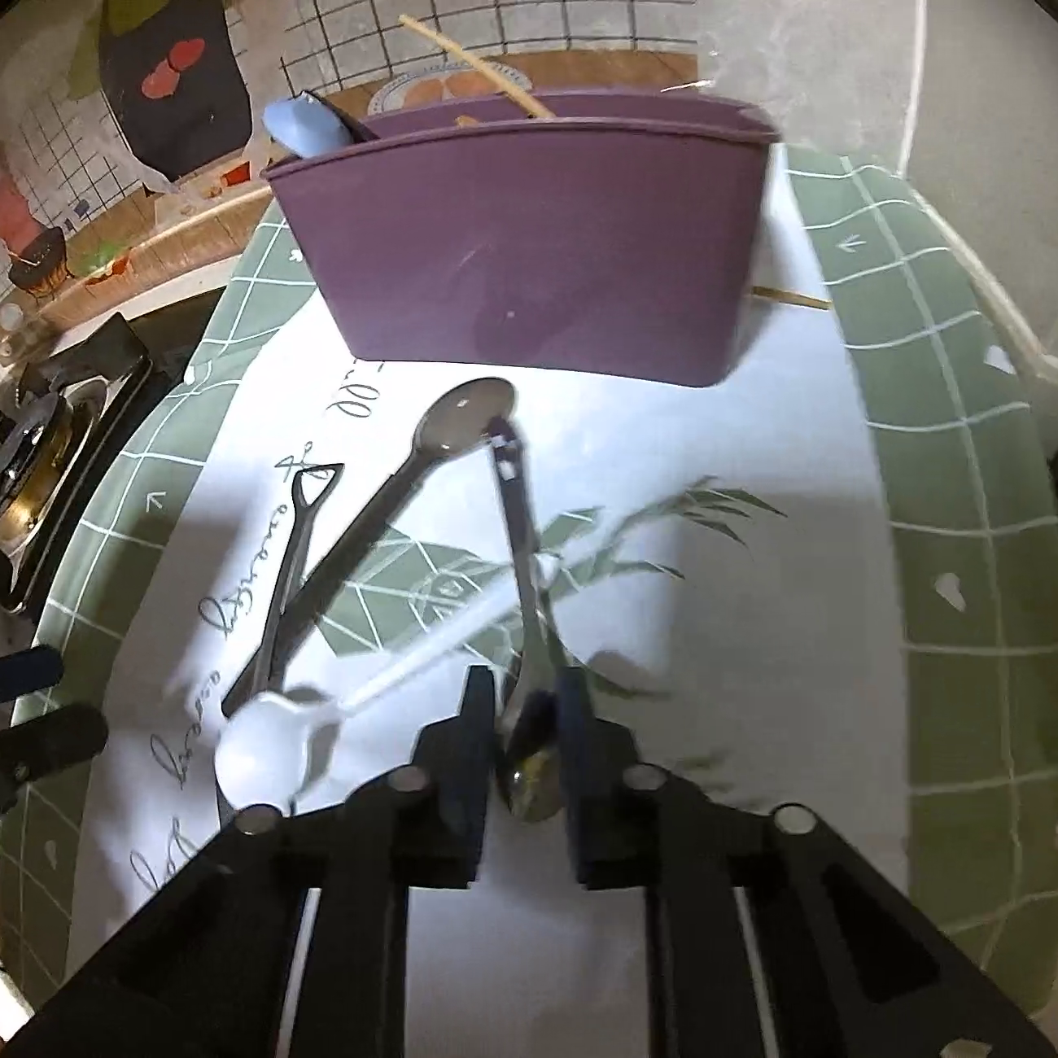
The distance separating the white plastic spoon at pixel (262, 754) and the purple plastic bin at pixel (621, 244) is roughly 202 mm.
